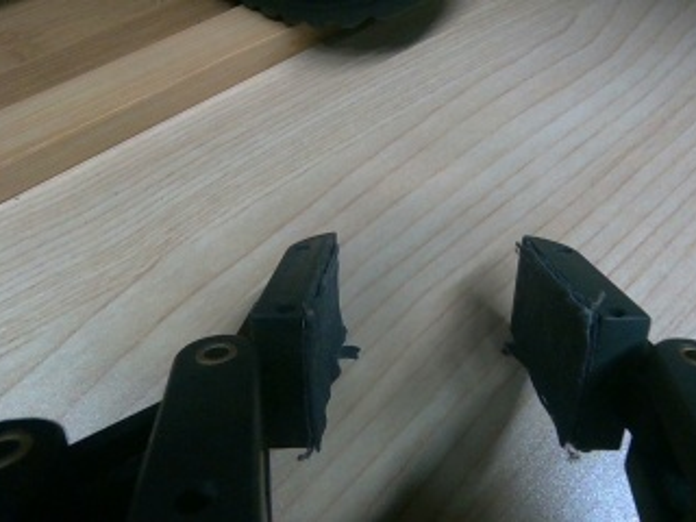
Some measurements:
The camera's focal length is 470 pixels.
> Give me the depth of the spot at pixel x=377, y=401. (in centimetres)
Approximately 10.1 cm.
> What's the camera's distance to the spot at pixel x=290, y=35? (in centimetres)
Approximately 15.3 cm.
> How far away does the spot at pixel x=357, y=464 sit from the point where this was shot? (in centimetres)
Approximately 9.5 cm.
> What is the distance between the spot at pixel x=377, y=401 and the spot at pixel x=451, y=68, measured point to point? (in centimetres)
Approximately 11.0 cm.
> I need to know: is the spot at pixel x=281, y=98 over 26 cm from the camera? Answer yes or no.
No.
